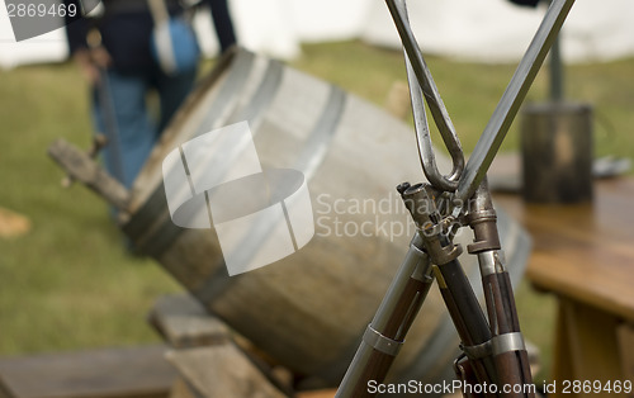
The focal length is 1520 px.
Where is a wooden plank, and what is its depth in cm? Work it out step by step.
Pixel: (187, 322)
Edge pixels: (152, 308), (228, 339)
Apparent size = sqrt((228 - 152)^2 + (339 - 308)^2) = 82 px
Actual size ≈ 18.2 cm
Depth = focal length * actual size / apparent size = 1520 * 18.2 / 82 = 337.4 cm
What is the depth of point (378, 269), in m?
2.919
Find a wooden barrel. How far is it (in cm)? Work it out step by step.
Pixel: (345, 221)
Edge pixels: (204, 80), (429, 380)
Apparent size = sqrt((429 - 204)^2 + (380 - 80)^2) = 375 px
Actual size ≈ 73.6 cm
Depth = focal length * actual size / apparent size = 1520 * 73.6 / 375 = 298.3 cm
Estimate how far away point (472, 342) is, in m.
2.060
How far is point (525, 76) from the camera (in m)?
2.022
